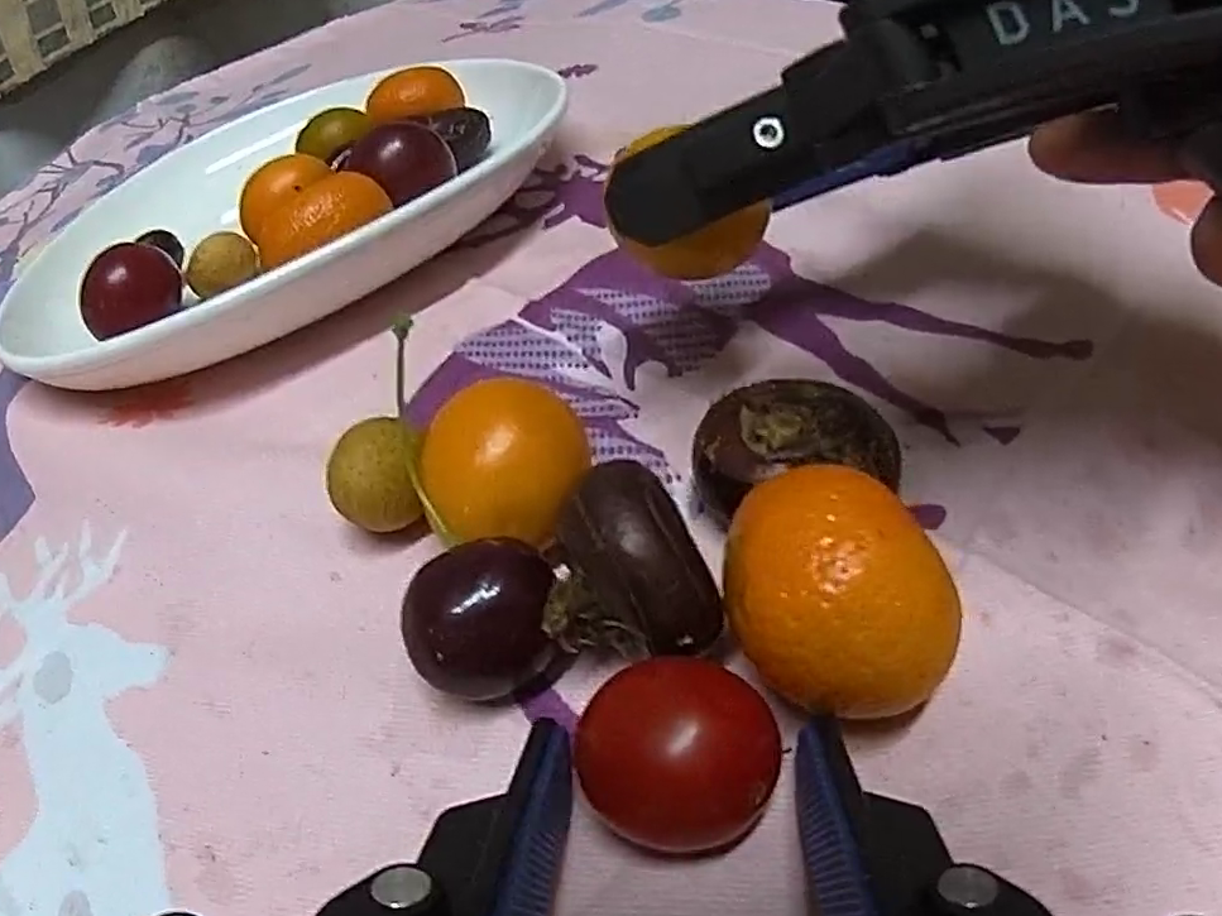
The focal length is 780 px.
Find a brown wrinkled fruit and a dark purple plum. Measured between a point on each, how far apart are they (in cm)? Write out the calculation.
Brown wrinkled fruit: pixel (638, 555), depth ≈ 11.7 cm
Dark purple plum: pixel (480, 618), depth ≈ 12.3 cm
Offset across the image ≈ 2.8 cm
Depth offset = 12.3 - 11.7 = 0.6 cm
Total distance = √(offset across the image² + depth offset²) = √(2.8² + 0.6²) = 2.9 cm
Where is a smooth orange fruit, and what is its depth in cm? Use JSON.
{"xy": [506, 460], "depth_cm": 14.1}
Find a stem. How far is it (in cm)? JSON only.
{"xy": [403, 382], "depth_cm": 19.7}
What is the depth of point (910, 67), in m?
0.08
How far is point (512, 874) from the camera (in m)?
0.08
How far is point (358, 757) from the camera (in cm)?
13.2
